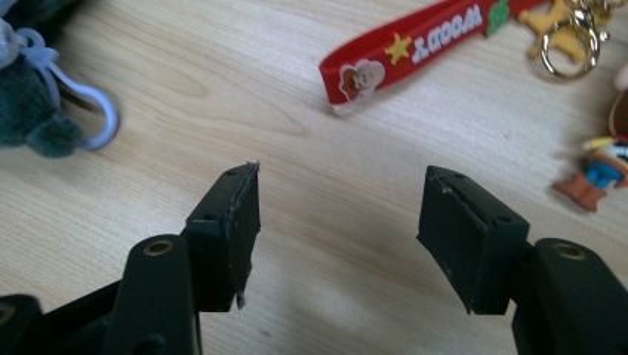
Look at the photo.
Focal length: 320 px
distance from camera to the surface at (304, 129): 13 centimeters.
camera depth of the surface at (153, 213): 14 centimeters.
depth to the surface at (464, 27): 12 centimeters.
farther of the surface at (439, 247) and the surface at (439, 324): The surface at (439, 324).
